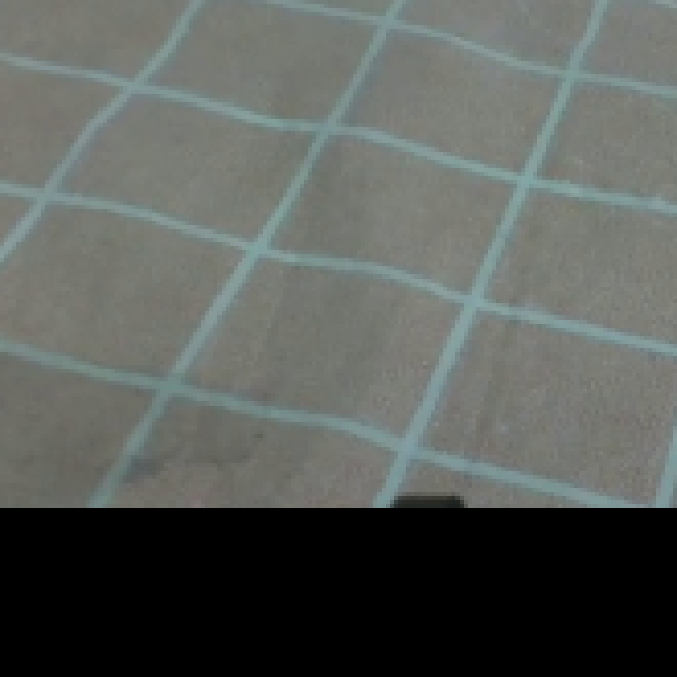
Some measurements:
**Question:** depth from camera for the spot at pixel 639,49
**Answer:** The spot at pixel 639,49 sits about 33.5 centimetres away.

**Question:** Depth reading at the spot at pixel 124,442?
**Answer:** Maybe 25.7 centimetres.

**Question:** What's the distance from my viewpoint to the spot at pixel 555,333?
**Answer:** It's roughly 27.2 centimetres from the lens.

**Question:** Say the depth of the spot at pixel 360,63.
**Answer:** The spot at pixel 360,63 sits about 33.3 centimetres away.

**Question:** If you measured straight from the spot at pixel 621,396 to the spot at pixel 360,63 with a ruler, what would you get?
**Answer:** 11.2 centimetres

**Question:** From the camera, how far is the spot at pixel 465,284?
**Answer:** Roughly 28.2 centimetres.

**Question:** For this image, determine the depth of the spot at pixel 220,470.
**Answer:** The spot at pixel 220,470 sits about 25.2 centimetres away.

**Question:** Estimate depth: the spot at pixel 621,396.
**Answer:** 26.1 centimetres from the camera.

